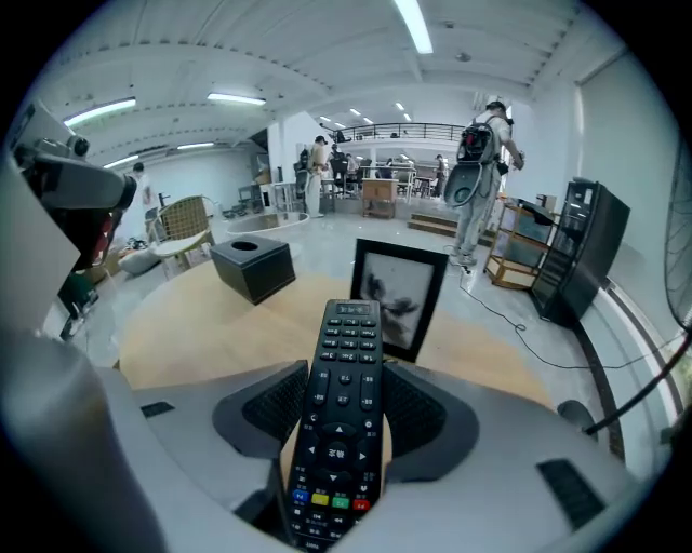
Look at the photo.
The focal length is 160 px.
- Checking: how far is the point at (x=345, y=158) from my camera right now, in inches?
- 138.0 in
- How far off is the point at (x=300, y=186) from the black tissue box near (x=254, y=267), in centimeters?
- 333.1 cm
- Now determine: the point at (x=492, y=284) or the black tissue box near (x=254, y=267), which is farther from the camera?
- the point at (x=492, y=284)
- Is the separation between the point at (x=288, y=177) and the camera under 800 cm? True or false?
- true
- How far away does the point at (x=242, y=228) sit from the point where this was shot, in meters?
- 1.129 m
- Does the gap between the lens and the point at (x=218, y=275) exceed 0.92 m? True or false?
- false
